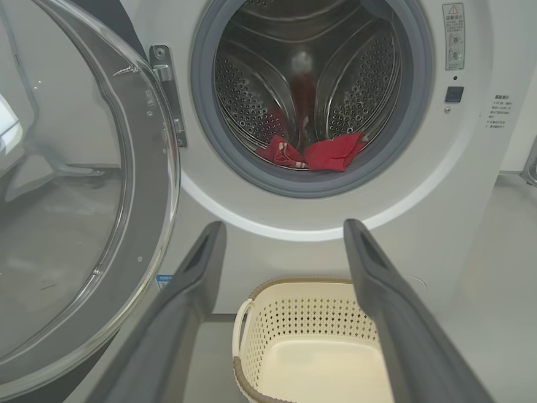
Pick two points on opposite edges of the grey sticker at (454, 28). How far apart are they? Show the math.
Physical span ≈ 7.6 cm
Edge pixels: (453, 4), (456, 69)
Apparent span = sqrt((456 - 453)^2 + (69 - 4)^2) = 65 px
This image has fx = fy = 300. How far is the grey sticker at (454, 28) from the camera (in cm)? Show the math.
Depth = focal length * physical span / apparent span = 300 * 7.6 / 65 = 35.1 cm
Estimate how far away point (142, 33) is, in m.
0.370
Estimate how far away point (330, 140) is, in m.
0.483
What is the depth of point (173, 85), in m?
0.406
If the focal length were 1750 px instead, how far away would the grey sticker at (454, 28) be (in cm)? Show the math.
Depth = focal length * physical span / apparent span = 1750 * 7.6 / 65 = 204.6 cm
